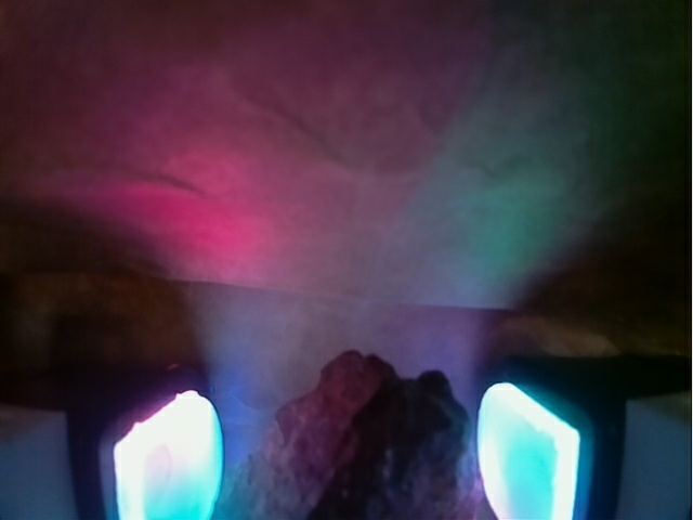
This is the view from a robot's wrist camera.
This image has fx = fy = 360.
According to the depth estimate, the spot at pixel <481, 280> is 91mm from the camera.
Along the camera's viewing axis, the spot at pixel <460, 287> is 92mm out.
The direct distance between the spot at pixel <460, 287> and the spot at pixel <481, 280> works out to 6mm.
